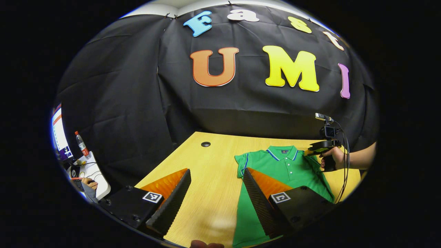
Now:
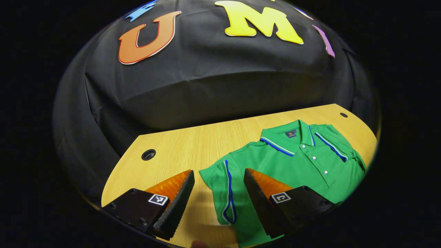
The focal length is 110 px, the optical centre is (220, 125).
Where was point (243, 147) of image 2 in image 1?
[257, 151]
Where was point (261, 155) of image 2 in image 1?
[263, 156]
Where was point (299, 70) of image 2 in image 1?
[306, 113]
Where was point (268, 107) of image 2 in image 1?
[280, 133]
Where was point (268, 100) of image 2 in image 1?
[280, 129]
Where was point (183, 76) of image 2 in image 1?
[236, 107]
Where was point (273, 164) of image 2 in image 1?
[266, 161]
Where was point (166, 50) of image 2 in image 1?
[229, 87]
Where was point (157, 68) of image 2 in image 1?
[222, 97]
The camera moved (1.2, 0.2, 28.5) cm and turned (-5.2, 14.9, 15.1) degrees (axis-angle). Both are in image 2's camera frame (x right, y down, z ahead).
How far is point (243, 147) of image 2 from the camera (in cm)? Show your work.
In image 1: (257, 151)
Lens distortion: too large to triangulate
Depth by eye ~ 24.8 cm
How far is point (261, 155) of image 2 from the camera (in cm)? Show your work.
In image 1: (263, 156)
Lens distortion: too large to triangulate
Depth by eye ~ 21.5 cm
